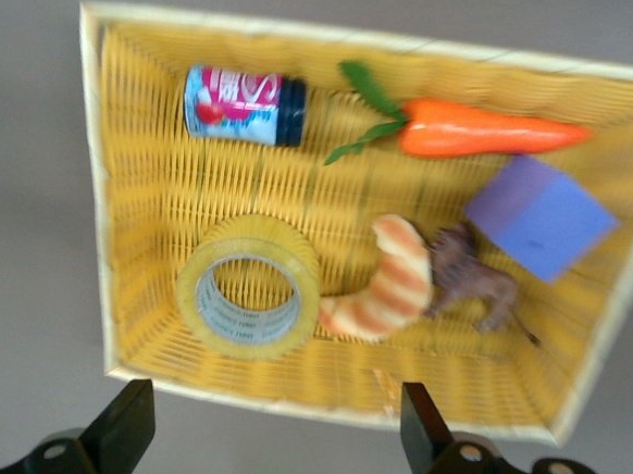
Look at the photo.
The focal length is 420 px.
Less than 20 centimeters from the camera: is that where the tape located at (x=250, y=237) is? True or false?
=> False
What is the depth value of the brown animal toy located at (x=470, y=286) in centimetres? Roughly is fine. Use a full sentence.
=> The camera depth at the brown animal toy located at (x=470, y=286) is 33 centimeters.
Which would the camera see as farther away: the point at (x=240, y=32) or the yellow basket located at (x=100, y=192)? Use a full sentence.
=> Of the point at (x=240, y=32) and the yellow basket located at (x=100, y=192), the more remote from the camera is the yellow basket located at (x=100, y=192).
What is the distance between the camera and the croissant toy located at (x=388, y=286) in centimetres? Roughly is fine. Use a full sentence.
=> Along the camera's viewing axis, the croissant toy located at (x=388, y=286) is 34 centimeters out.
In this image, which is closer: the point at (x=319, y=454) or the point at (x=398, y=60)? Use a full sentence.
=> Between the point at (x=319, y=454) and the point at (x=398, y=60), the one closer to the camera is the point at (x=398, y=60).
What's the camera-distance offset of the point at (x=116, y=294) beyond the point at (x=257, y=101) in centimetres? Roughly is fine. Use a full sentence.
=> From the viewpoint, the point at (x=116, y=294) is farther than the point at (x=257, y=101) by approximately 5 centimeters.
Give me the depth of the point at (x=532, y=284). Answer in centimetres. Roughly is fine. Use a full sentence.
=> Looking through the camera, the point at (x=532, y=284) is about 36 centimeters away.
